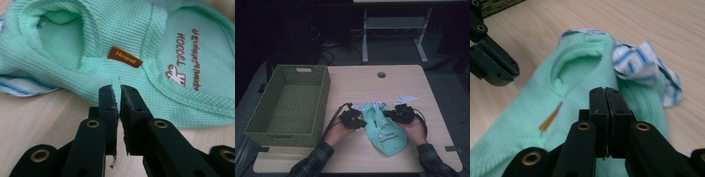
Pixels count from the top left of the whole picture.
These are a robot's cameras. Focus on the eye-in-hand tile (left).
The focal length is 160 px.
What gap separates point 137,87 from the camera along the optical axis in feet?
0.43

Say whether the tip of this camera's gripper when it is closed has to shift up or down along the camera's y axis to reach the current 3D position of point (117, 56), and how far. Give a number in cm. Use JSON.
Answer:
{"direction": "up", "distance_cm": 3.4}

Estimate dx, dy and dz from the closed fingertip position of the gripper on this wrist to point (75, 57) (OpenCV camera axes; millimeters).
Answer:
(-32, -31, 9)

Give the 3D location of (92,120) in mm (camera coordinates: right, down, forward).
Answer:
(-12, 15, 72)

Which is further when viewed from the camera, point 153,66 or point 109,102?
point 153,66

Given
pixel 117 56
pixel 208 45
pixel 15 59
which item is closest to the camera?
pixel 15 59

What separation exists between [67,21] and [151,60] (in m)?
0.08

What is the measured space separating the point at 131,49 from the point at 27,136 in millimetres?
108

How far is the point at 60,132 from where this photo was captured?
12.2 centimetres

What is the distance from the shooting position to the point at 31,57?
109 millimetres

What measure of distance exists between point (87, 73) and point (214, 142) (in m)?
0.13

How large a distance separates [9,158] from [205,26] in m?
0.24

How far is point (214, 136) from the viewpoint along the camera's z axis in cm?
15.3

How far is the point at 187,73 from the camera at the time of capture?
16.3cm

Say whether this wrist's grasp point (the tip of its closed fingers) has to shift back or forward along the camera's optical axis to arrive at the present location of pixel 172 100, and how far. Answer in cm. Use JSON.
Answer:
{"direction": "forward", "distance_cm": 2.7}

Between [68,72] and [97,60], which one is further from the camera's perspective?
[97,60]

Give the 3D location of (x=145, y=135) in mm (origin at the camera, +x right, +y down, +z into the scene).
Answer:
(13, 22, 75)

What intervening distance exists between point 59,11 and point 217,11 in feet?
0.60

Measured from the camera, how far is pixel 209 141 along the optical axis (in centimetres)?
15.0

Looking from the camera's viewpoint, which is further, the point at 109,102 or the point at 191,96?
the point at 191,96

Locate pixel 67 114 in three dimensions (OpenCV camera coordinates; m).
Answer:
(-0.041, 0.021, 0.128)

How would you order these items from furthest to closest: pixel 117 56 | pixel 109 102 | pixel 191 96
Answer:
pixel 191 96 → pixel 117 56 → pixel 109 102

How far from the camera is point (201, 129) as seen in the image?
15.3 centimetres

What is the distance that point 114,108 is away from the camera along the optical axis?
0.08m

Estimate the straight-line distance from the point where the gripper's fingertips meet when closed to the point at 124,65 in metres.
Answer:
0.04

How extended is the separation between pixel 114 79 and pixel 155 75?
4.2 cm

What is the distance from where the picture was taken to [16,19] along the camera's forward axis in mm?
97
